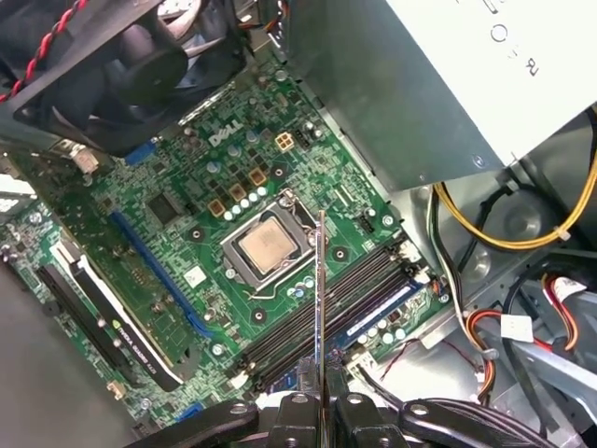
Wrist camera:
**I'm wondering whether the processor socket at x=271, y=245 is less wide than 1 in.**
no

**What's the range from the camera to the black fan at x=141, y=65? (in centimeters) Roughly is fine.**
15 cm

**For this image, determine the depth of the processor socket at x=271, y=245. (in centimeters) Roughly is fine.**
27 cm

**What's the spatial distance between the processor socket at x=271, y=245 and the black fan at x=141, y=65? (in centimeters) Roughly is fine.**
15 cm

